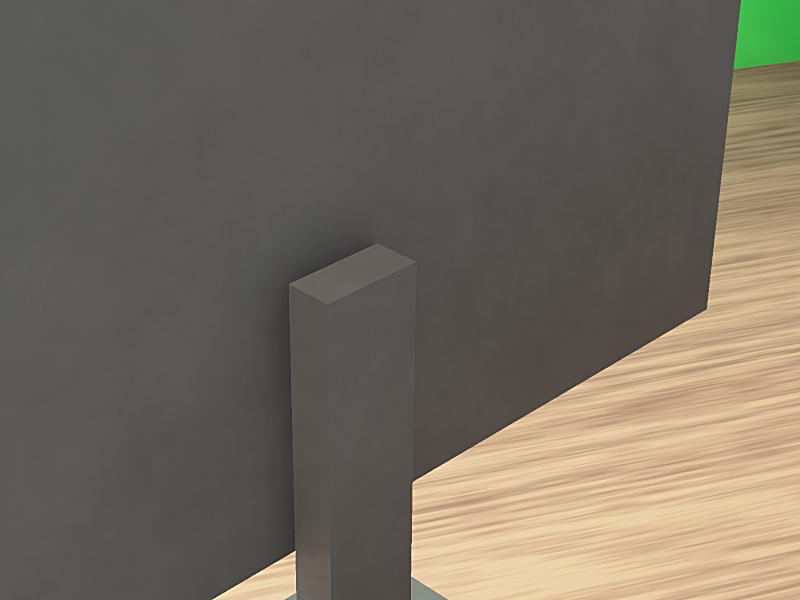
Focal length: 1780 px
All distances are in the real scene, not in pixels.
As the crow flies, the spot at (353, 559) to the spot at (419, 468) is 7.7 cm.
The direct distance between the spot at (578, 363) and the spot at (276, 465) works out to 22.6 cm.
The distance between the lens and the spot at (353, 559) is 85.3 cm.
Of the spot at (723, 240) and the spot at (248, 530), the camera is farther from the spot at (723, 240).
The range from the camera to the spot at (419, 468) is 91.1 cm.
The camera depth at the spot at (276, 465) is 82.7 cm.
The distance between the lens and the spot at (578, 363) is 98.5 cm.
